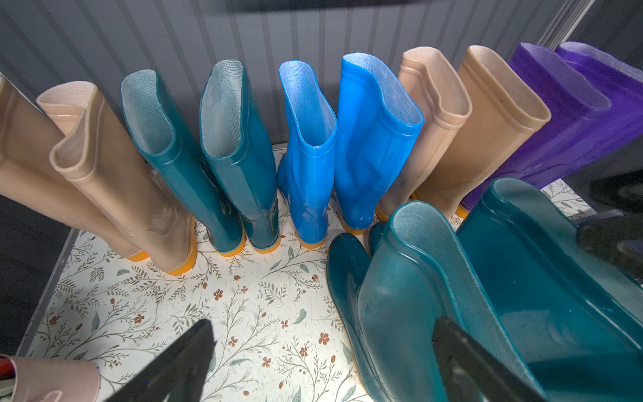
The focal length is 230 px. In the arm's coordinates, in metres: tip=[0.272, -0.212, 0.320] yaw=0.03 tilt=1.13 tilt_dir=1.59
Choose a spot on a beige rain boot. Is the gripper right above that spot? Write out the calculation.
Beige rain boot: at (510, 112)
Where the gripper would land: (316, 369)
Error right in the picture ≈ 0.226 m
Error up in the picture ≈ 0.224 m
Picture right, in the arm's axes = (cos(yaw), sin(yaw)) = (cos(0.03), sin(0.03)) = (1.000, 0.030)
Picture up, in the arm's axes = (-sin(yaw), cos(yaw)) = (-0.030, 1.000)
Move = error right × picture right + error up × picture up = 0.226 × (1.000, 0.030) + 0.224 × (-0.030, 1.000) = (0.219, 0.231) m
Goal = tip + move = (0.272, -0.212) + (0.219, 0.231) = (0.491, 0.019) m
Length of the move = √(0.219² + 0.231²) = 0.318 m
Lined up (within 0.02 m)? 0.318 ≥ 0.02, so no
